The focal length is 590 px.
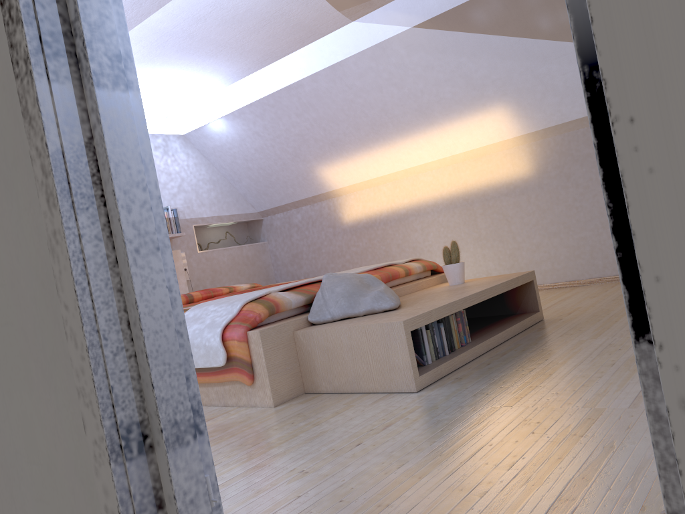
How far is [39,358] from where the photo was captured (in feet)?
5.07

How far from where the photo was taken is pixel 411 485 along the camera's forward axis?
1.54 metres

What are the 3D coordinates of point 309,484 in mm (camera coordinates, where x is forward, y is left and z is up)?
(1689, 94, -647)

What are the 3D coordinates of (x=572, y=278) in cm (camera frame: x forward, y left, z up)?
(487, -189, -17)

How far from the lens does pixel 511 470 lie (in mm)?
1510

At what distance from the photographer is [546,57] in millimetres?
4316

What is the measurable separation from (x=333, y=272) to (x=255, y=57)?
8.02 feet

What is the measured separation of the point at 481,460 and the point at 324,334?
4.06 feet

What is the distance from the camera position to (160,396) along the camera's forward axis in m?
1.08

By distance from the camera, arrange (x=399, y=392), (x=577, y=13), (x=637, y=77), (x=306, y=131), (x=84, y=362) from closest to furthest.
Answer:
(x=637, y=77), (x=577, y=13), (x=84, y=362), (x=399, y=392), (x=306, y=131)

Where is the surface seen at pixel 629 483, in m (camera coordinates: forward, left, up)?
(1.32, -0.64, -0.50)

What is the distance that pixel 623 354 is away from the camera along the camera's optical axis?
7.99 ft

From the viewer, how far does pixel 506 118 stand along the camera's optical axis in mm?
4838

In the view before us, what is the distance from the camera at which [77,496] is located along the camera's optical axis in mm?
1507

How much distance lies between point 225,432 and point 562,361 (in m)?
1.45

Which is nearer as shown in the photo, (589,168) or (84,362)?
(84,362)

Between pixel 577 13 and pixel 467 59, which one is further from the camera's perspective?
pixel 467 59

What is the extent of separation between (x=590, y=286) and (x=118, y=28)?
14.3 ft

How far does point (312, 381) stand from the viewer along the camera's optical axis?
2.83m

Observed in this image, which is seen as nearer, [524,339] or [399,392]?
[399,392]

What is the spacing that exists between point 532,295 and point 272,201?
12.4 feet

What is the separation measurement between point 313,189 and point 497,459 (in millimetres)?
4935

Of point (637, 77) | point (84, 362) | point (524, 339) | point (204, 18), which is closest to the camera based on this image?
point (637, 77)
